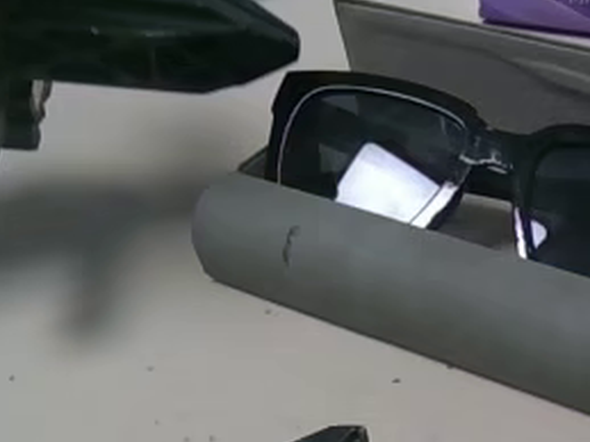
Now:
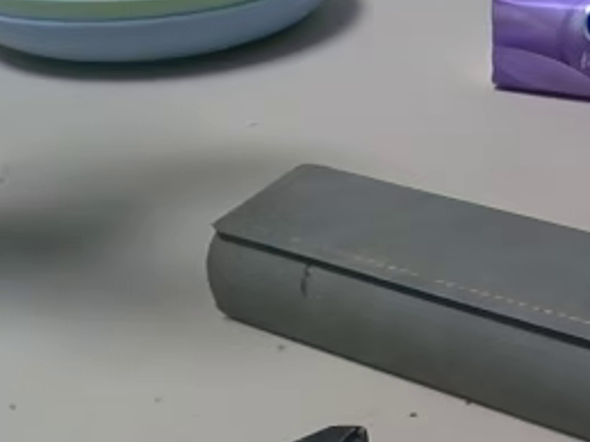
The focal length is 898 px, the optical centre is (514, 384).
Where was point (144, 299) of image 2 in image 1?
[134, 263]
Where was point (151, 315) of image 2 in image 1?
[141, 280]
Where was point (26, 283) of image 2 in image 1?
[17, 249]
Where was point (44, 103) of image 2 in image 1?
hidden
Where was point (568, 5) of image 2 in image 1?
out of view
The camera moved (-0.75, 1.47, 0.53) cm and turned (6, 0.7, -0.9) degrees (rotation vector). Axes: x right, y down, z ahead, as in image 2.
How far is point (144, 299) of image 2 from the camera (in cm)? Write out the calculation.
Match in image 1: (134, 263)
Lens distortion: small
With the camera's turn undone = (134, 263) rotated by (-6, -0.7, 0.9) degrees = (126, 351)
Parallax in y = 351 − 299 = 52 px
Pixels from centre = 351 − 384 = -33 px
Depth = (focal length × move down − pixels from centre × move ahead) / parallax = (898 × 1.47 − (-33) × 0.53) / 52 = (1320.06 − (-17.49)) / 52 = 1337.55 / 52 = 25.7 cm
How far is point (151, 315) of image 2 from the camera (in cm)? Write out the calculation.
Match in image 1: (141, 280)
Lens distortion: small
With the camera's turn undone = (141, 280) rotated by (-6, -0.7, 0.9) degrees = (132, 368)
Parallax in y = 368 − 315 = 53 px
Pixels from centre = 368 − 384 = -16 px
Depth = (focal length × move down − pixels from centre × move ahead) / parallax = (898 × 1.47 − (-16) × 0.53) / 53 = (1320.06 − (-8.48)) / 53 = 1328.54 / 53 = 25.1 cm
